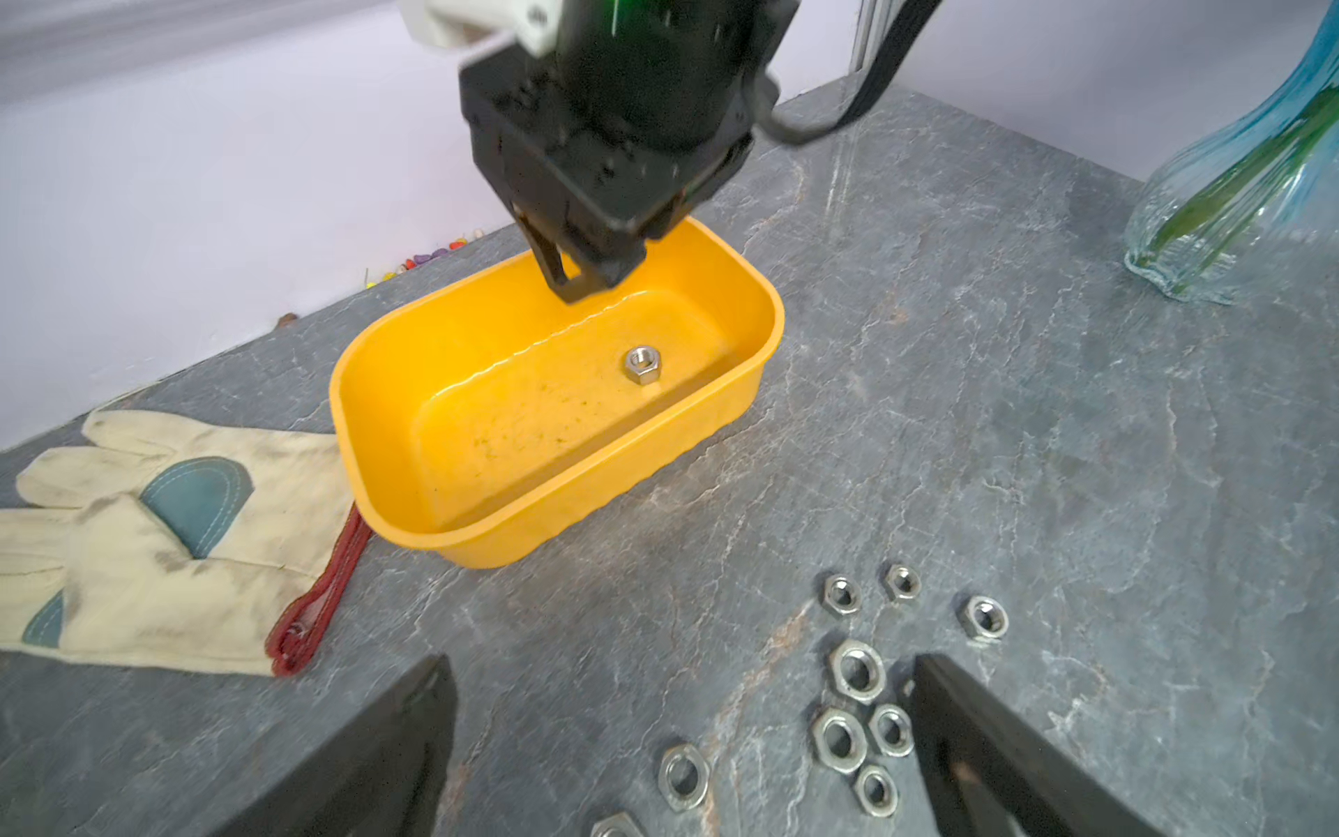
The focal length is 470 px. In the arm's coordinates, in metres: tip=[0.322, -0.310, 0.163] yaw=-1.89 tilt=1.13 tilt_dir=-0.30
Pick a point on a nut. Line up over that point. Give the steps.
Nut: at (844, 762)
Going straight down, the gripper lands at: (692, 745)
Offset right in the image ≈ 0.064 m
Offset up in the image ≈ -0.006 m
Image right, in the arm's axes = (cos(yaw), sin(yaw)) = (cos(-1.89), sin(-1.89)) = (-0.314, -0.949)
Image up, in the arm's axes = (-sin(yaw), cos(yaw)) = (0.949, -0.314)
Move = offset right × image right + offset up × image up = 0.064 × (-0.314, -0.949) + (-0.006) × (0.949, -0.314) = (-0.026, -0.059) m
Target = tip + move = (0.322, -0.310) + (-0.026, -0.059) = (0.296, -0.369) m
Distance to move = √((-0.026)² + (-0.059)²) = 0.064 m
Lined up before moving (within 0.02 m)? 0.064 ≥ 0.02, so no
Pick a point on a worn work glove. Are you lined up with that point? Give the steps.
Worn work glove: at (183, 559)
Going straight down, the gripper lands at: (692, 745)
Offset right in the image ≈ -0.280 m
Offset up in the image ≈ 0.081 m
Image right, in the arm's axes = (cos(yaw), sin(yaw)) = (cos(-1.89), sin(-1.89)) = (-0.314, -0.949)
Image up, in the arm's axes = (-sin(yaw), cos(yaw)) = (0.949, -0.314)
Move = offset right × image right + offset up × image up = -0.280 × (-0.314, -0.949) + 0.081 × (0.949, -0.314) = (0.165, 0.240) m
Target = tip + move = (0.322, -0.310) + (0.165, 0.240) = (0.487, -0.070) m
Distance to move = √(0.165² + 0.240²) = 0.291 m
Lined up (within 0.02 m)? 0.291 ≥ 0.02, so no
